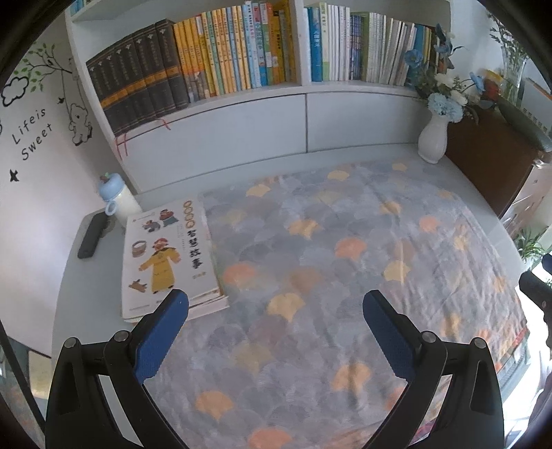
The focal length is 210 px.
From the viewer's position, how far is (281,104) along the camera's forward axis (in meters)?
0.423

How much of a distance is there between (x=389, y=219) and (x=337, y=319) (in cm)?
21.9

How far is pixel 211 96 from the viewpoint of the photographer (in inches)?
16.15

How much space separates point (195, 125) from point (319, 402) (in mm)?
559

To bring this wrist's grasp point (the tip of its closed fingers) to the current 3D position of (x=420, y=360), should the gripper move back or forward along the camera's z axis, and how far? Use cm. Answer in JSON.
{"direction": "back", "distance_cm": 7.9}

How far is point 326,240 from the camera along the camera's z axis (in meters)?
0.352

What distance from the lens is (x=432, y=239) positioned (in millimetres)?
323

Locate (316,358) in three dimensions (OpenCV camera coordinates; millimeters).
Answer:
(57, 171, 240)

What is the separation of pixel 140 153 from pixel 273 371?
534 mm

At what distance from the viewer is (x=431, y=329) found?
230 millimetres

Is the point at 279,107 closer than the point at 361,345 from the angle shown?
No

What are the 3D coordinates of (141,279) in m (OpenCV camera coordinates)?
(-0.203, 0.077, 0.274)

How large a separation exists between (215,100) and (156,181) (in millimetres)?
270

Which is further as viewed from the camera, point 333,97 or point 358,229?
point 333,97

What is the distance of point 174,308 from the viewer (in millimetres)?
89

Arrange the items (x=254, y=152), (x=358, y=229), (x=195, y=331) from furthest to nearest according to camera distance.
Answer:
(x=254, y=152) → (x=358, y=229) → (x=195, y=331)

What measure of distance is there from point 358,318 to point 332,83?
1.634 feet

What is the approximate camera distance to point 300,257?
338 millimetres

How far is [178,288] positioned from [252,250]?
14.0 cm

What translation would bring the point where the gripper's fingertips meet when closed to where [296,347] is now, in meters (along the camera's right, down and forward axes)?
(0.030, 0.124, 0.121)

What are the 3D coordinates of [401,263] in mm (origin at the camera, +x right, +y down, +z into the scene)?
(213, 56, 307)

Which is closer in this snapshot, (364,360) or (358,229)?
(364,360)

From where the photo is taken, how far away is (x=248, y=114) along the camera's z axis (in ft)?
1.400

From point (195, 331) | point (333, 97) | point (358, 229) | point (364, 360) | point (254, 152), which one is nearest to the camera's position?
point (364, 360)

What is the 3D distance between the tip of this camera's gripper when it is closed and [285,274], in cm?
19.5

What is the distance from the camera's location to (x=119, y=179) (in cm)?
36.0

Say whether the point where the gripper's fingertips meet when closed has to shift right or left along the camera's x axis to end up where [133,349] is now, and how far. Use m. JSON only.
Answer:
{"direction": "left", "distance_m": 0.052}
